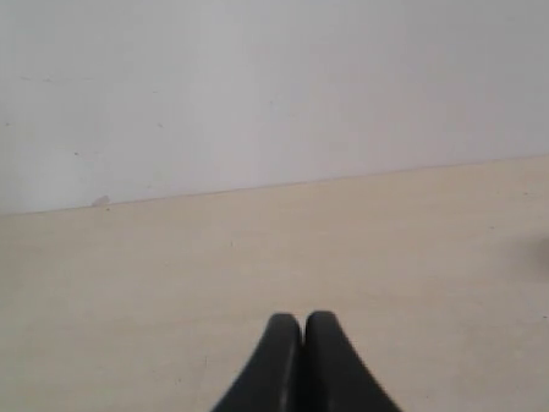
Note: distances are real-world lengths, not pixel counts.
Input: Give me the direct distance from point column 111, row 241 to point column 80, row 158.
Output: Approximately 11.5 cm.
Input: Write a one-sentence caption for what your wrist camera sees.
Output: A dark gripper points out over a nearly empty beige surface with a pale wall behind it.
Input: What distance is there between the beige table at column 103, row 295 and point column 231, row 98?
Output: Approximately 24.1 cm.
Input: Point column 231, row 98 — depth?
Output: Approximately 63.7 cm.
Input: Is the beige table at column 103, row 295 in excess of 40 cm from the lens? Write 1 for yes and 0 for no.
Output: 1
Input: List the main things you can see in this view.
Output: gripper fingers, beige surface, pale wall
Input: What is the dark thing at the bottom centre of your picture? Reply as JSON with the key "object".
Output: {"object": "gripper fingers"}
